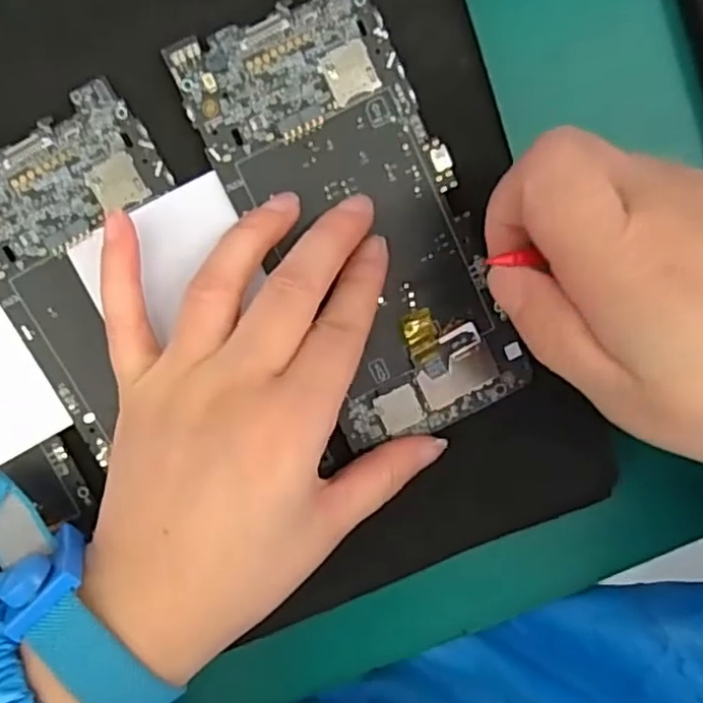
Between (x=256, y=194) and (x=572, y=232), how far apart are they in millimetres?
105

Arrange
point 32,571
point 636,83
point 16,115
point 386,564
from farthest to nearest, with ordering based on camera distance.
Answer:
point 636,83
point 386,564
point 16,115
point 32,571

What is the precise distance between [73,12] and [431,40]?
121 mm

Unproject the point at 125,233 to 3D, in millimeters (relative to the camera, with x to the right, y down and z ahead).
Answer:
(-73, -37, 215)

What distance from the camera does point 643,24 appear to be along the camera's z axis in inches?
11.75

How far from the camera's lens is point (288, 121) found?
23.9 cm

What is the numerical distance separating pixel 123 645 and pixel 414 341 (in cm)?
13.9

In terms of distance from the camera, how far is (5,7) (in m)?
0.230

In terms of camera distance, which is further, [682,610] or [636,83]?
[636,83]

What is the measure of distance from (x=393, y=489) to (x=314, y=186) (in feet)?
0.355

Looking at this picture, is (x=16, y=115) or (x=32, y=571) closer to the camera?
(x=32, y=571)

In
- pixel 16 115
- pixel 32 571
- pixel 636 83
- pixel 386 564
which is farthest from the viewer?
pixel 636 83

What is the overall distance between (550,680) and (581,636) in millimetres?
22

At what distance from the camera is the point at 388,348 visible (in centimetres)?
25.0

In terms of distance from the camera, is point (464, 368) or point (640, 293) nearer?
point (640, 293)

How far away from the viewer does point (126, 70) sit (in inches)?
9.23

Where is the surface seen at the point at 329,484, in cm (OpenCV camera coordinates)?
(-0.8, 4.5, 22.5)

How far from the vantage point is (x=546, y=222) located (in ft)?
0.636

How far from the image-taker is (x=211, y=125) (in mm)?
235

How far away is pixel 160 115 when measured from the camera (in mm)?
236

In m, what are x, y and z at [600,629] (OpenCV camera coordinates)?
(0.101, 0.115, 0.280)

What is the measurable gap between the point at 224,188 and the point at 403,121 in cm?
6.6

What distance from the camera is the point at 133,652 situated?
183 mm
